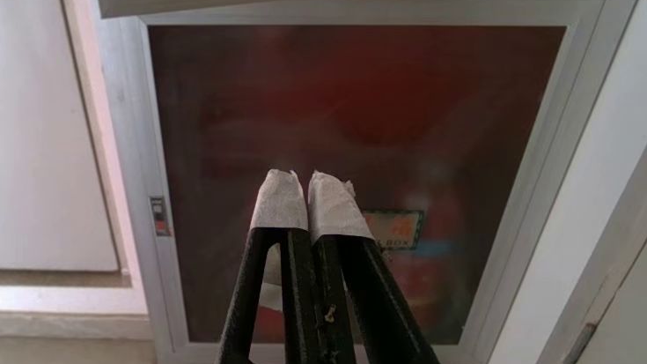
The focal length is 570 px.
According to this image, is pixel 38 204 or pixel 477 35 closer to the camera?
pixel 477 35

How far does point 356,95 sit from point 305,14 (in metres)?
0.143

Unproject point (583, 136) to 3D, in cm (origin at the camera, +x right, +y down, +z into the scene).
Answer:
(37.8, -6.6, 89.0)

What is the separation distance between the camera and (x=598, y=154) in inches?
33.54

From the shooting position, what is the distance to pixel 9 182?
1.154 meters

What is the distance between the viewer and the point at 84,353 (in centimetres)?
137.4

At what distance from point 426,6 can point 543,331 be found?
1.910 ft

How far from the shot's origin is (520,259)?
104.6cm

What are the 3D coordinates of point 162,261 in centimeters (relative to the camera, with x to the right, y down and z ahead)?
(-29.4, 14.4, 100.9)

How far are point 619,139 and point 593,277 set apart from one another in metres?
0.199

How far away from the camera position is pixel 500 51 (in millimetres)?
815

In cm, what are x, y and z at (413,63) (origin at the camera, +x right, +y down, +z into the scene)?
(12.1, -16.2, 81.8)

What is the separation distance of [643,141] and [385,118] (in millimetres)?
326

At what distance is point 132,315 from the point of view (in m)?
1.378

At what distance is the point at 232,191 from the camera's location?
3.056 ft

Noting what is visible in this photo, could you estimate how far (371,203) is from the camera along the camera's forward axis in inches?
38.18

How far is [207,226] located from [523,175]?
0.522 m

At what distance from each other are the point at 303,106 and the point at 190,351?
62.9 cm

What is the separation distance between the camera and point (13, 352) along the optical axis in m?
1.349

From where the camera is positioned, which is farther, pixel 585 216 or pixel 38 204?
pixel 38 204
